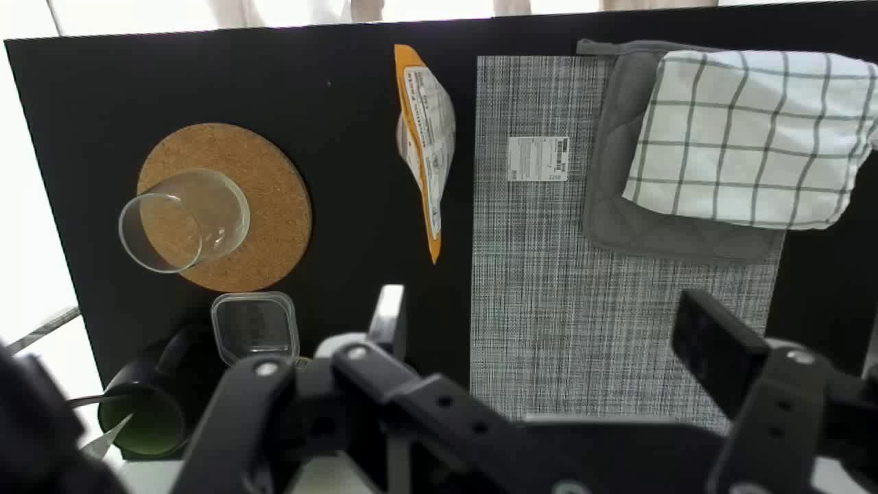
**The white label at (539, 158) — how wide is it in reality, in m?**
It measures about 0.061m.

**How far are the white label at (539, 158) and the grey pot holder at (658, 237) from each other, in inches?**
roughly 5.9in

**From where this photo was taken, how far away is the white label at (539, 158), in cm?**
About 51.0cm from the camera.

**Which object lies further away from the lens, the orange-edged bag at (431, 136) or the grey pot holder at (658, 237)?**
The grey pot holder, it's more distant.

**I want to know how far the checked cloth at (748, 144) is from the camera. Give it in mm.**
Somewhere near 468mm.

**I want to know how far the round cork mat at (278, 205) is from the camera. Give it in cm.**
52.7cm or so.

